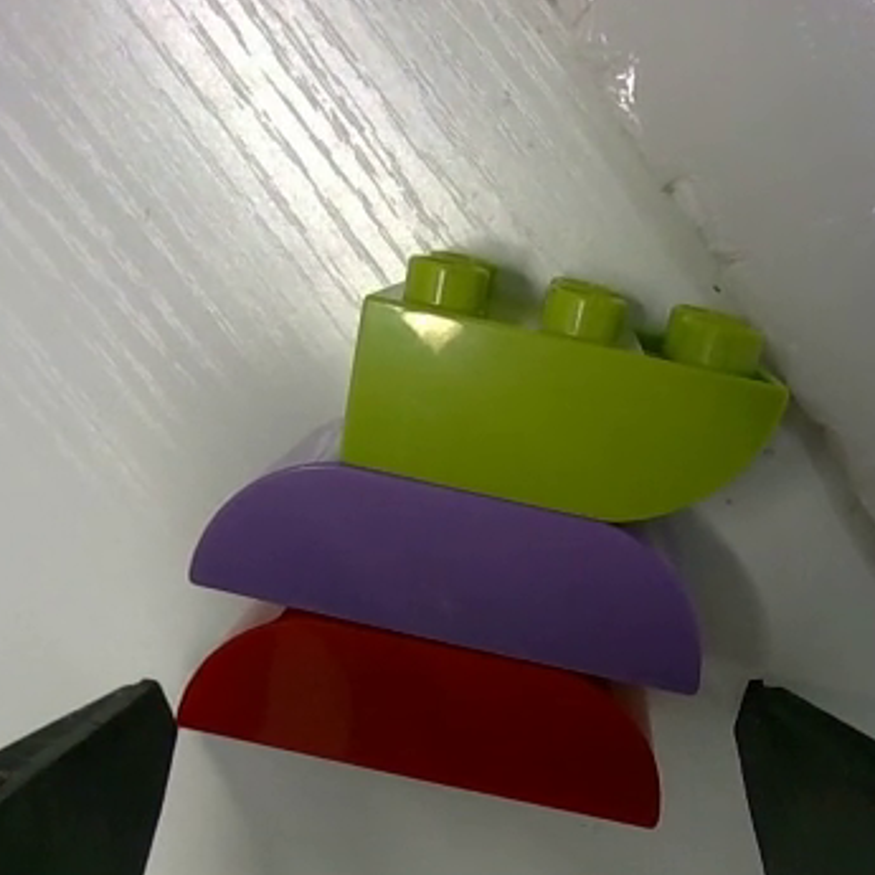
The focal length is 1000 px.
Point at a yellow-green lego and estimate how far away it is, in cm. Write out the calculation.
Location: (546, 409)
Endpoints: (359, 349), (768, 439)
Apparent span = sqrt((768 - 359)**2 + (439 - 349)**2) = 419 px
Real span ~ 4.7 cm
Distance from the camera = focal length * real span / apparent span = 1000 * 4.7 / 419 = 11.2 cm
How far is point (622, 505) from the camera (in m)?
0.115
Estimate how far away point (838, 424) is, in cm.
13.4
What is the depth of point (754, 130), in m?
0.122
